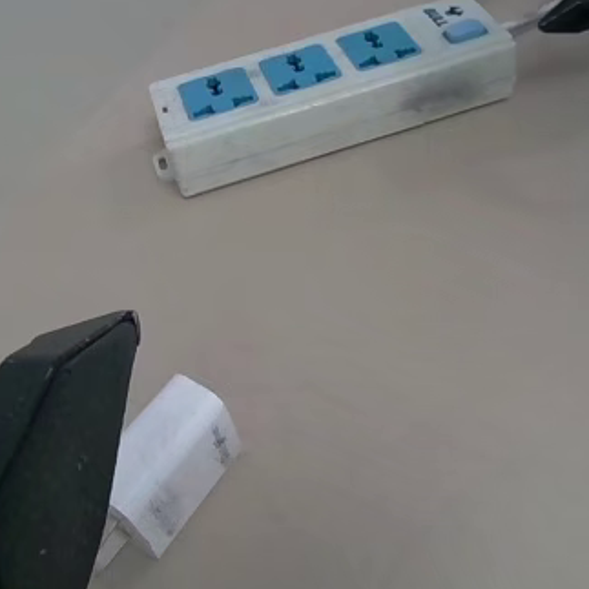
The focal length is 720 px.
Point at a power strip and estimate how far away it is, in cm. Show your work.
Pixel: (254, 115)
Opposite edges: (165, 141), (513, 39)
Apparent size = √((513 − 165)² + (141 − 39)²) = 363 px
Physical size ≈ 16.9 cm
Depth = focal length × physical size / apparent size = 720 × 16.9 / 363 = 33.5 cm
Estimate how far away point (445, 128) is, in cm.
34.7
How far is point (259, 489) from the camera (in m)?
0.237
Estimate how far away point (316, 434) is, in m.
0.248
